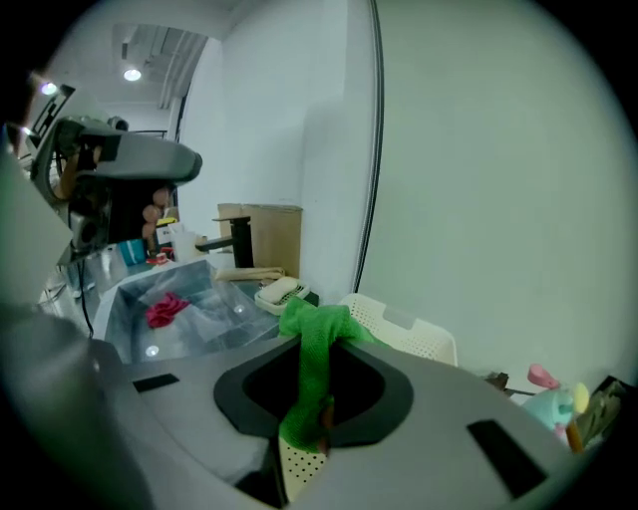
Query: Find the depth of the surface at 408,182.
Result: 0.379m
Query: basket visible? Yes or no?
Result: Yes
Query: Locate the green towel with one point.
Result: 302,389
